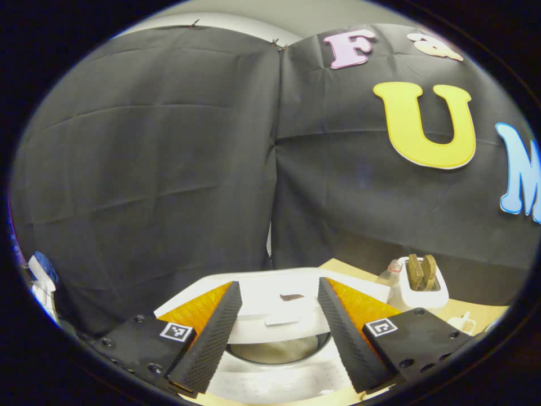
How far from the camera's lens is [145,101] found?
46.7cm

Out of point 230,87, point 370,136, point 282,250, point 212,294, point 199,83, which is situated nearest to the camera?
point 212,294

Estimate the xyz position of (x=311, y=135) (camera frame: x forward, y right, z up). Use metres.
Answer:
(0.694, 0.172, 0.323)

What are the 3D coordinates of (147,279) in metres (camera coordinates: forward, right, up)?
(0.596, -0.557, -0.381)

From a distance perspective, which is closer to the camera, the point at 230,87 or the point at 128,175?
the point at 128,175

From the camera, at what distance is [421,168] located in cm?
39.6

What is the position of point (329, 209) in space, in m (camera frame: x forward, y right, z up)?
(0.700, 0.238, -0.029)

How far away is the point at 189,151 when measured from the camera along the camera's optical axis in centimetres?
63.0

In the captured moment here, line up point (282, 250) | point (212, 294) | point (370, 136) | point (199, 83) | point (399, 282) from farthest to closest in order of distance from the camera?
point (282, 250) → point (199, 83) → point (370, 136) → point (399, 282) → point (212, 294)

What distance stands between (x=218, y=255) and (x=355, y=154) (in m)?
0.736

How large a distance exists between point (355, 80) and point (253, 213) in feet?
2.574

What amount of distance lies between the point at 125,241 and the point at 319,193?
2.751 feet

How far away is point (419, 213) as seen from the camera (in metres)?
0.420

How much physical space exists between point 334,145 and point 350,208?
0.279m

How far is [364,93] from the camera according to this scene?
1.539 feet

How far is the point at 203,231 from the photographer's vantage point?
71.6 centimetres

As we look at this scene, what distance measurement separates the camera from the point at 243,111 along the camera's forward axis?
705 mm

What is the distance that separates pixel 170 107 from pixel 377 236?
0.965m

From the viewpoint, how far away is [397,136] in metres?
0.430

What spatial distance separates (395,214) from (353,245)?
228 millimetres

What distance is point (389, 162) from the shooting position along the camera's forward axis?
18.76 inches
